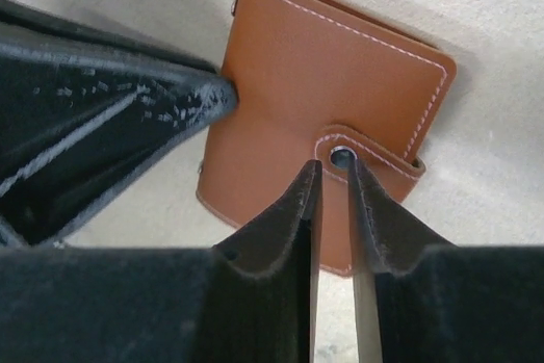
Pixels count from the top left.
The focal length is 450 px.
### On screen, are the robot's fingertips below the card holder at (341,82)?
yes

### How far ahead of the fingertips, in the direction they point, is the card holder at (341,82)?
around 24 millimeters

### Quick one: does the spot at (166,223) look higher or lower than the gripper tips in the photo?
lower

